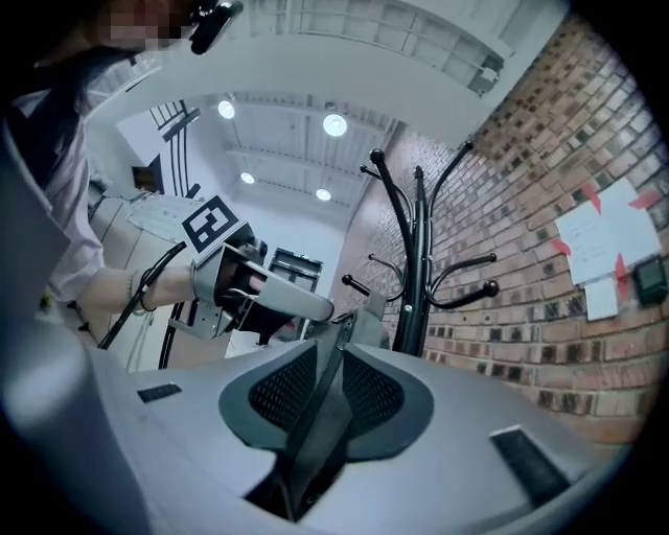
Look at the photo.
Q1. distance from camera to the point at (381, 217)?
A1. The point at (381, 217) appears at a camera distance of 222.8 cm.

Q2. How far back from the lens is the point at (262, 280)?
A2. The point at (262, 280) is at a depth of 15.0 cm.

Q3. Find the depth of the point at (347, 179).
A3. The point at (347, 179) lies at roughly 491.1 cm from the camera.

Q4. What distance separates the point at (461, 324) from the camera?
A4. The z-distance from the camera to the point at (461, 324) is 54.0 cm.

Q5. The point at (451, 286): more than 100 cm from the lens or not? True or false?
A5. False

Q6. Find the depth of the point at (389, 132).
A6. The distance from the camera to the point at (389, 132) is 300.8 cm.

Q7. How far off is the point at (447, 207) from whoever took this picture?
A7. The point at (447, 207) lies at roughly 83.1 cm from the camera.

